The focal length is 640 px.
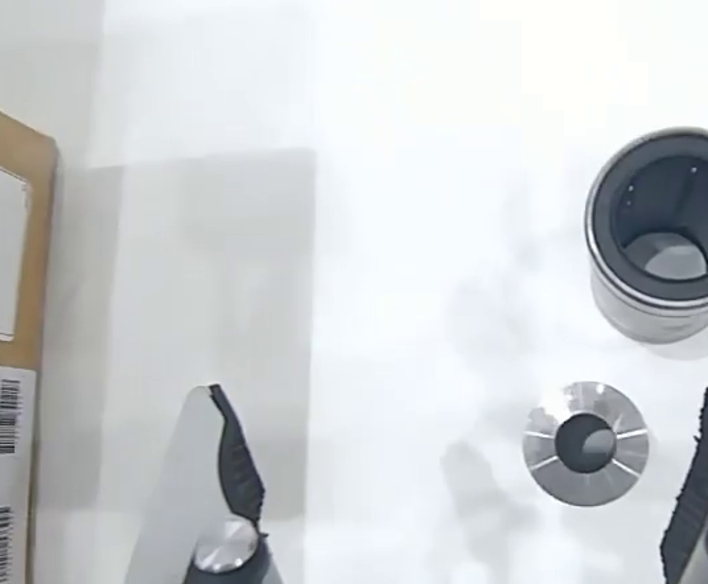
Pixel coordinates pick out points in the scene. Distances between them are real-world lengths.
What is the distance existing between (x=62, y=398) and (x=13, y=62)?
0.18m

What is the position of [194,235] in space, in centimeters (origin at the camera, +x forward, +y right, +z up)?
(30.8, -7.1, 2.3)

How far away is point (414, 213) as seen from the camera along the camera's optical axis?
0.874 ft

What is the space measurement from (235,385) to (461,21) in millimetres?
181

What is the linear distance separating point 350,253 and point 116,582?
6.97 inches

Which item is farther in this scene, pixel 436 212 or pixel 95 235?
pixel 95 235

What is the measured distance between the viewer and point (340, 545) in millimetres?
250

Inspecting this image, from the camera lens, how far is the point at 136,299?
0.31m

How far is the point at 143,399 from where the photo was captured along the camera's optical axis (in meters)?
0.30

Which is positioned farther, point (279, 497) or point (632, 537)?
point (279, 497)

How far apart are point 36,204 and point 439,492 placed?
230mm

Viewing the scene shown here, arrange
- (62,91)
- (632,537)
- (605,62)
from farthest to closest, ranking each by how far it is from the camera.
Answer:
(62,91), (605,62), (632,537)

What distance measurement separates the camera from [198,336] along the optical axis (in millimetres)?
296

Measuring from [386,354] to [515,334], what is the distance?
0.176 ft

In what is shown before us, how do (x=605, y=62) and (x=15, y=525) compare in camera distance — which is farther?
(x=15, y=525)

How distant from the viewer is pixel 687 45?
23.3 cm

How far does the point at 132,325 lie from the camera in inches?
12.25

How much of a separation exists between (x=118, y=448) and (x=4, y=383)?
0.05m

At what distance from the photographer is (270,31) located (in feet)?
1.03

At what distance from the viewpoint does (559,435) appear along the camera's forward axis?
178mm

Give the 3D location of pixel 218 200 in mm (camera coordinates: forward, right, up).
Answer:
(306, -60, 39)

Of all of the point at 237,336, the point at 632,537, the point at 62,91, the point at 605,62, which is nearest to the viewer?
the point at 632,537

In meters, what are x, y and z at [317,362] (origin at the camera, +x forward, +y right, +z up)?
(0.270, -0.017, -0.030)
